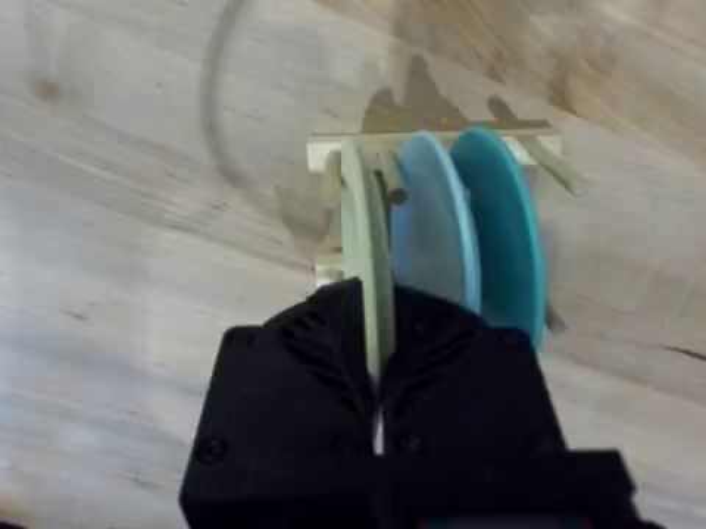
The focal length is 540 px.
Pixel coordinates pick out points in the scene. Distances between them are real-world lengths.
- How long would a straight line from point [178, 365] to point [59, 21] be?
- About 7.8 inches
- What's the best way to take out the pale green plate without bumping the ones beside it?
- Hold it firmly by the rim and lift it straight up, keeping it upright until it clears its neighbours.
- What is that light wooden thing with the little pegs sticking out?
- A wooden dish rack
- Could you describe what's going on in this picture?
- A black gripper is positioned around the edge of a pale green plate standing in a small wooden rack. A light blue plate and a teal one stand beside it. The rack sits on a light wood-grain surface.
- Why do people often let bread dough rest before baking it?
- Resting gives the yeast time to make gas, so the bread turns out lighter and softer.
